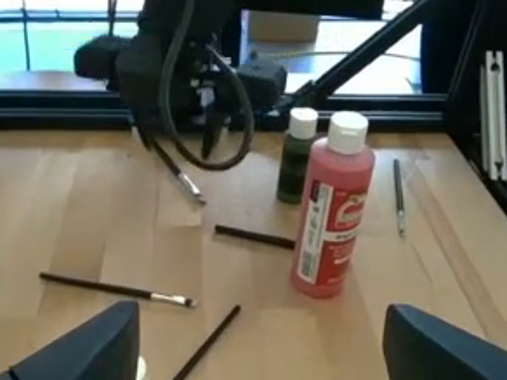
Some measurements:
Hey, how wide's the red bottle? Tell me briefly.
Best guess: 5 centimeters.

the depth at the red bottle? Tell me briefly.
About 44 centimeters from the camera.

